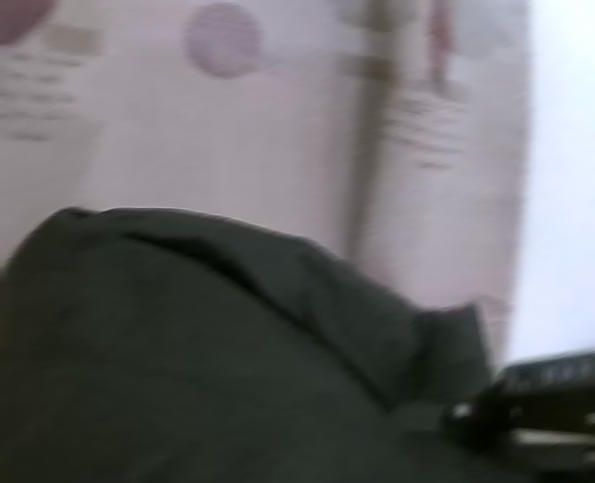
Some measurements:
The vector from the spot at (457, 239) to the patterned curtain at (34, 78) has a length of 48 cm.
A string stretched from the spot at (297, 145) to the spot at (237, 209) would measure 9 cm.
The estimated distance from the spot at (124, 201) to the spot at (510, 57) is 47 cm.
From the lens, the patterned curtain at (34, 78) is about 46 cm away.
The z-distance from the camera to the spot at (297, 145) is 61 cm.
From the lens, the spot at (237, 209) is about 60 cm away.
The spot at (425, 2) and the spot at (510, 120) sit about 20 cm from each other.
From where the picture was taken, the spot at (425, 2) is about 56 cm away.
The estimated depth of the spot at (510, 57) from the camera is 67 cm.
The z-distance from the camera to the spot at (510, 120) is 68 cm.
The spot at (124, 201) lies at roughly 56 cm from the camera.
